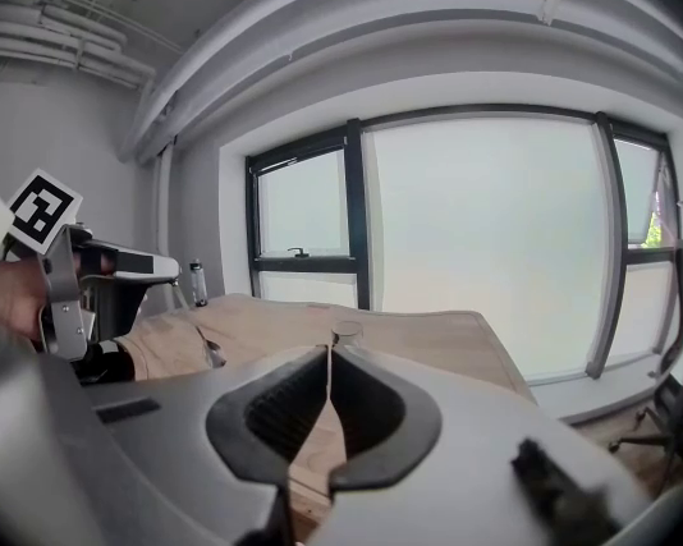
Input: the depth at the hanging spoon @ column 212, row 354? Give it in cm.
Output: 20.1 cm
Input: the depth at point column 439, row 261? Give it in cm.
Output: 105.3 cm
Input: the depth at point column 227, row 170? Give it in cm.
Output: 119.1 cm
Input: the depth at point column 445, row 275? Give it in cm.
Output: 105.2 cm
